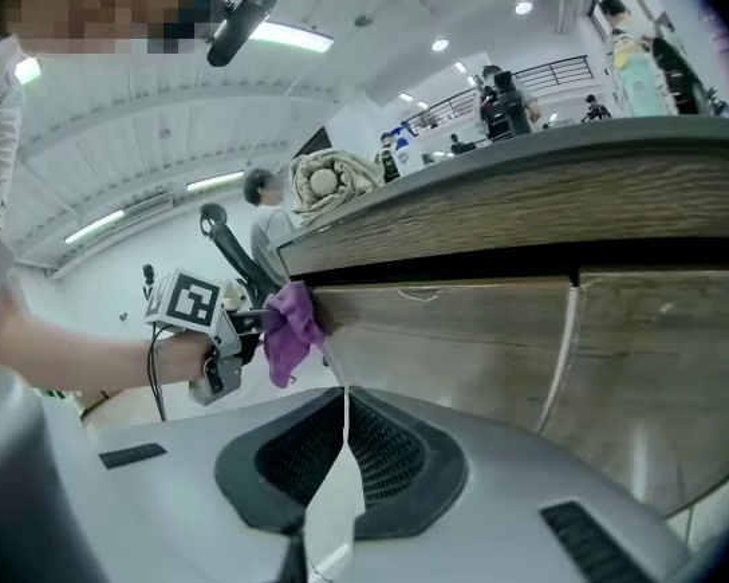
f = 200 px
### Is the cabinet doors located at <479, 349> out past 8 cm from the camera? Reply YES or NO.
YES

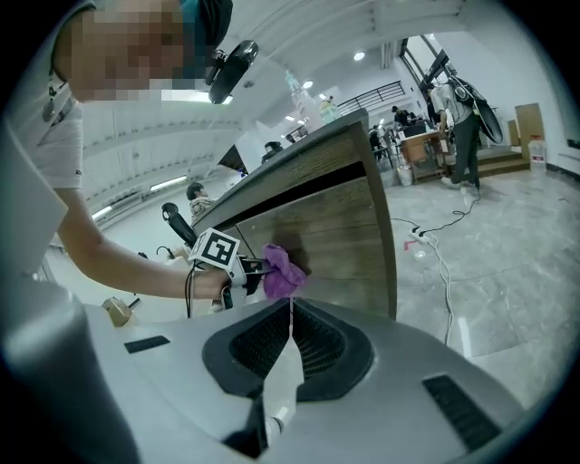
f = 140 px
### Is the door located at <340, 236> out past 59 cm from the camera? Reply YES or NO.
NO

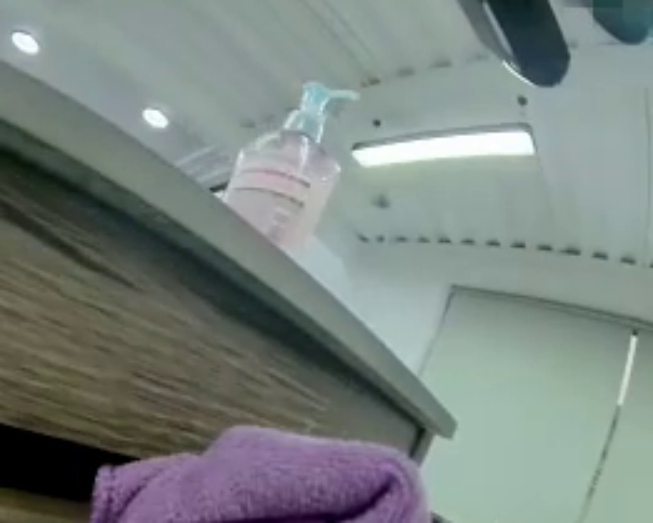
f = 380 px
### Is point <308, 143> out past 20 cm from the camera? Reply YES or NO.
YES

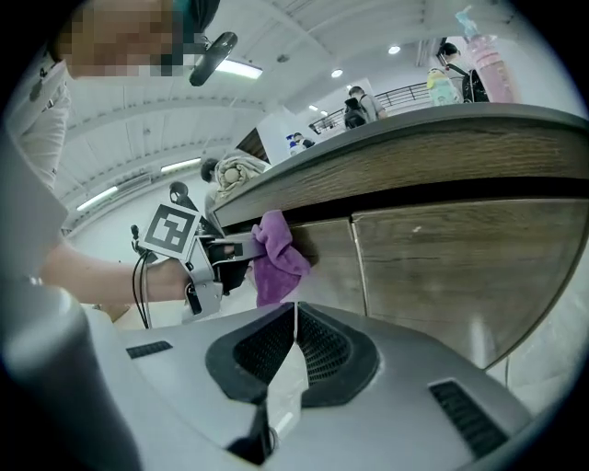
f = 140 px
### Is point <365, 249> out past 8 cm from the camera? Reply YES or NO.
YES

